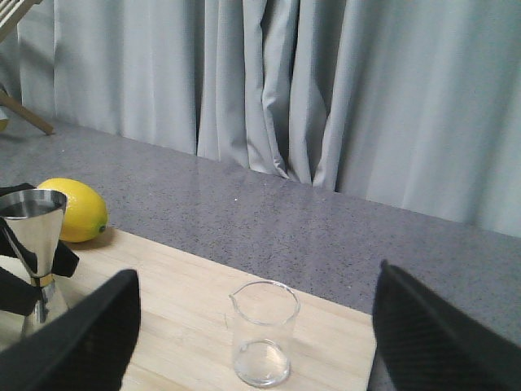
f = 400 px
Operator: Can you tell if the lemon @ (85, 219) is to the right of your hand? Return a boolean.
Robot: False
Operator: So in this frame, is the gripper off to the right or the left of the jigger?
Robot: right
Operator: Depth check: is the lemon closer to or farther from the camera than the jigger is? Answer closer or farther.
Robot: farther
